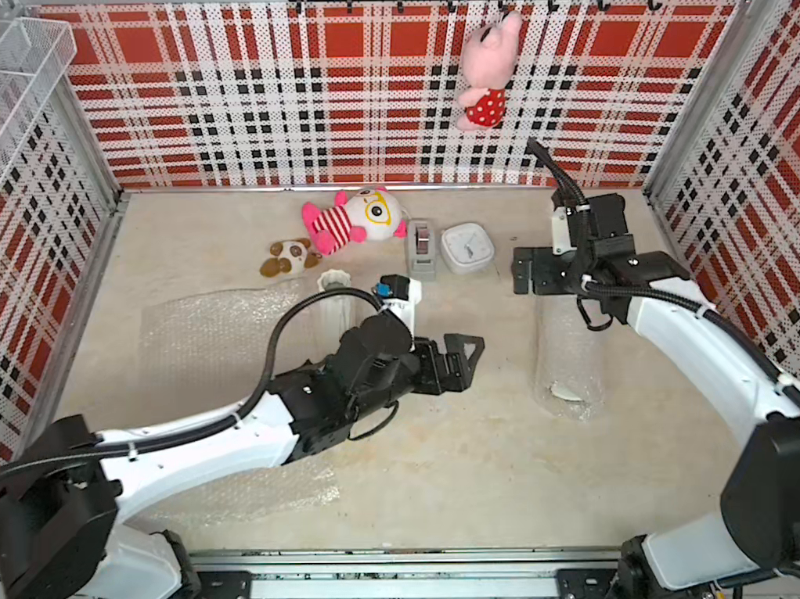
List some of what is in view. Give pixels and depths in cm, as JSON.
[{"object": "grey tape dispenser", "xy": [424, 234], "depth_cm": 109.0}, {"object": "pink pig plush toy", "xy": [490, 55], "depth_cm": 92.6}, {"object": "pink striped owl plush", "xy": [372, 214], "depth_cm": 109.0}]
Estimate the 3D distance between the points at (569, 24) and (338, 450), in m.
0.807
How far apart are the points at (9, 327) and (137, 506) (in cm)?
61.8
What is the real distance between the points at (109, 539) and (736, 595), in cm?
73.8
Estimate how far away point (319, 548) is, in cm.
80.2
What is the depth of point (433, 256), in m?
1.092
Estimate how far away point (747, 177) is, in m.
0.989
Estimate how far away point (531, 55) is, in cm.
104.0
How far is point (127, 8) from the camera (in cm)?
95.6
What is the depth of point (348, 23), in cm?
98.9
